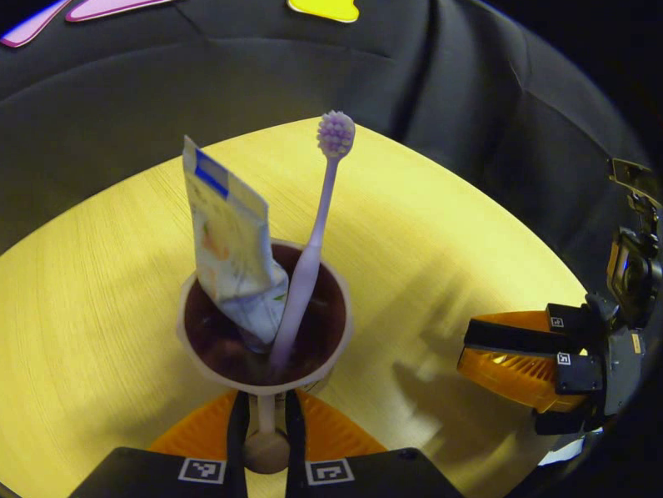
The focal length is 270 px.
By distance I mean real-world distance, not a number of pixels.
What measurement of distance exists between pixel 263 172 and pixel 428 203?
0.763 feet

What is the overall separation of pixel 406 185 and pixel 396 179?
0.060 ft

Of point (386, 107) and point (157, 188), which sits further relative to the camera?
point (386, 107)

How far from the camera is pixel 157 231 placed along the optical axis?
0.802ft

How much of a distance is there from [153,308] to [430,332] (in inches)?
9.89

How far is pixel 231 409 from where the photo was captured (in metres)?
0.092

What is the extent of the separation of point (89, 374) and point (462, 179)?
60.3 cm

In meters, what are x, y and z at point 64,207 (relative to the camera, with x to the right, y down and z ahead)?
(-0.375, -0.086, 0.236)

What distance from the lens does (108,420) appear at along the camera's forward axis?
108 millimetres

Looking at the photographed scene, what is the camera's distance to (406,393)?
0.183 meters

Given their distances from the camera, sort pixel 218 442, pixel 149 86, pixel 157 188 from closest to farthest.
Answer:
pixel 218 442 → pixel 149 86 → pixel 157 188

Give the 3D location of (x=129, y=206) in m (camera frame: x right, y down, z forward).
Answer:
(-0.248, -0.069, 0.262)

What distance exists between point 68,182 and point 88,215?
0.226ft

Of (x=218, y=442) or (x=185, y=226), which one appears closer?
(x=218, y=442)

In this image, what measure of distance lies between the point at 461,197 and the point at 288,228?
0.295 m

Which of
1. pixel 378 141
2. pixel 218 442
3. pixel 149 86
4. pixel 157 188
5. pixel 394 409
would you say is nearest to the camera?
pixel 218 442

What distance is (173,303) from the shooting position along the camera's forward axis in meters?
0.196

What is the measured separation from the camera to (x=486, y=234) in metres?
0.343

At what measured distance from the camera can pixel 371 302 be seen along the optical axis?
0.235 metres

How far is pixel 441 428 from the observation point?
164mm

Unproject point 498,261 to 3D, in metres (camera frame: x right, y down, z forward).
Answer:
(0.230, 0.012, 0.311)

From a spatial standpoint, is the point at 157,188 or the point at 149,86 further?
the point at 157,188

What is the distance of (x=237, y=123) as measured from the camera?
368mm
